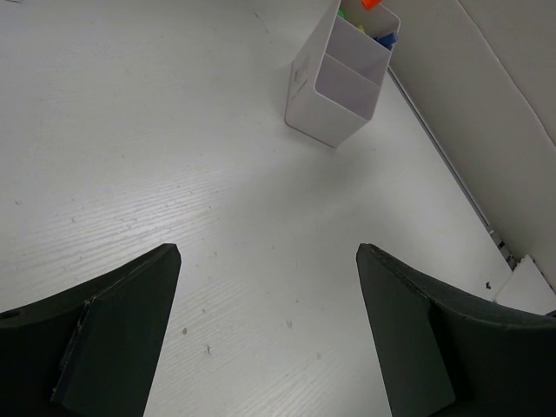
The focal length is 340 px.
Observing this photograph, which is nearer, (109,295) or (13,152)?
(109,295)

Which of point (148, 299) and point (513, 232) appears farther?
point (513, 232)

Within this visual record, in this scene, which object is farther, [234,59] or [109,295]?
[234,59]

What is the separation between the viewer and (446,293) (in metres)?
0.088

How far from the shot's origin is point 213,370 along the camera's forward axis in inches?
11.78

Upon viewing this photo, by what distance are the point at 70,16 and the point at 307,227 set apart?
35.3 cm

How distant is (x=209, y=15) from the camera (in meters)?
0.479

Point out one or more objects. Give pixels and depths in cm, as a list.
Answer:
- side wall (486,95): 62.2 cm

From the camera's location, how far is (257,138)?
0.433 meters

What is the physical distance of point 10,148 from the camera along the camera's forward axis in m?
0.287

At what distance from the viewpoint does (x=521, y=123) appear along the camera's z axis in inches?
23.51

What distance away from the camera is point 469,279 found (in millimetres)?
544

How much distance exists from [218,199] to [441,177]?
44.9 centimetres

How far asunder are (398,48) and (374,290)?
2.402 ft

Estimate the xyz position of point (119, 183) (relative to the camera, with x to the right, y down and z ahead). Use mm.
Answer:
(-153, -28, 322)

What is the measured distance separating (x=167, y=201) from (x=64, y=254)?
0.331ft

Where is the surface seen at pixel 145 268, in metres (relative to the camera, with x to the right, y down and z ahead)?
(-0.045, 0.018, 0.112)

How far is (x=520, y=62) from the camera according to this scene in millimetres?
570
